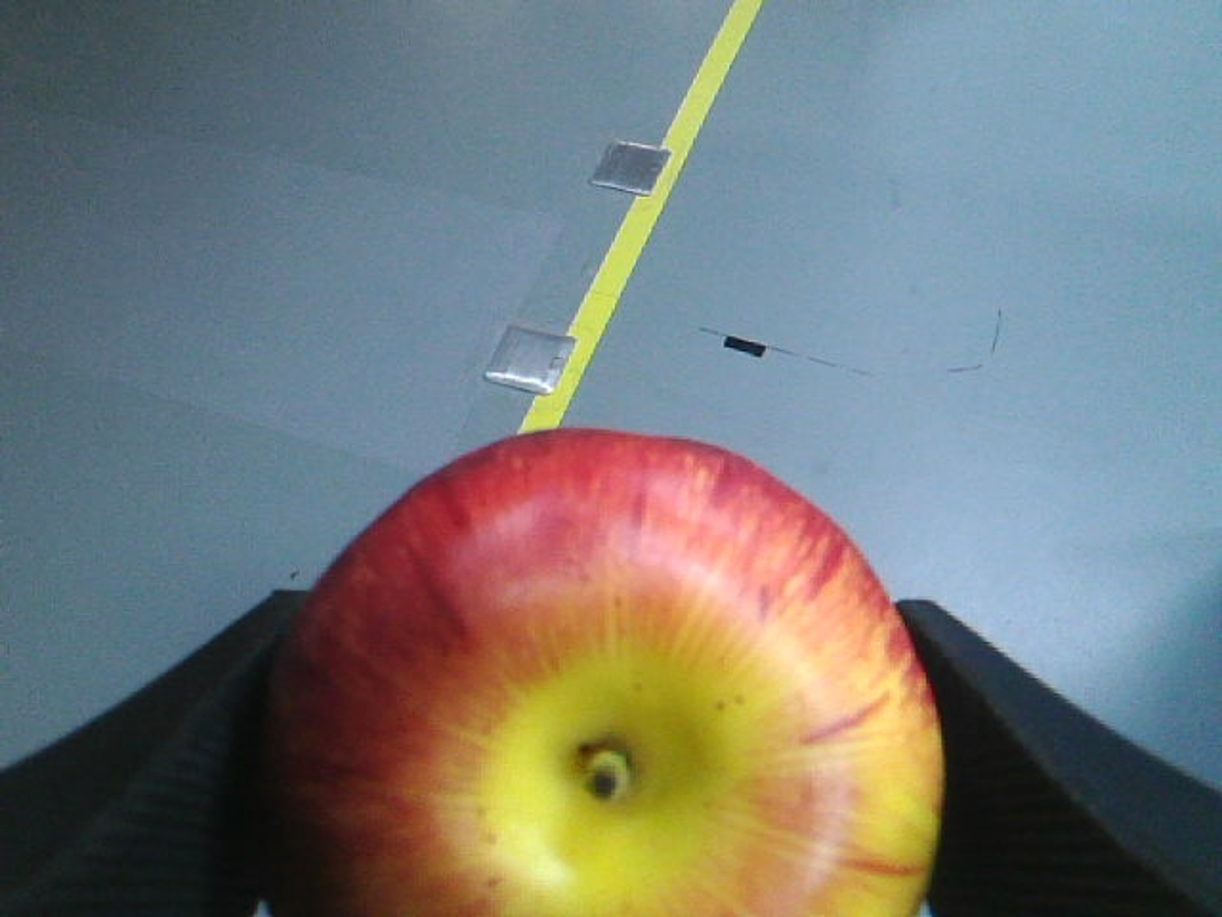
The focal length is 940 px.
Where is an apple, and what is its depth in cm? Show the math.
Location: (604, 679)
Edges: (272, 673), (923, 673)
Size in pixels = 923 - 272 = 651 px
True size ≈ 6.8 cm
Distance = focal length × true size / size in pixels = 940 × 6.8 / 651 = 9.8 cm
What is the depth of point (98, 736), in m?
0.088
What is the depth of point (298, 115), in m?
1.846
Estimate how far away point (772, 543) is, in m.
0.097
